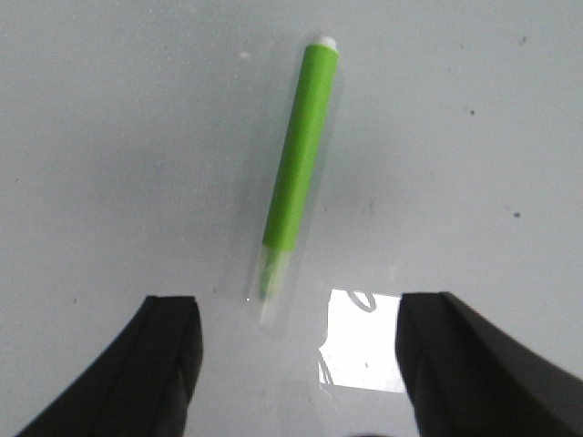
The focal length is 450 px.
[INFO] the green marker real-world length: 13.3 cm
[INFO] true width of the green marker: 1.6 cm
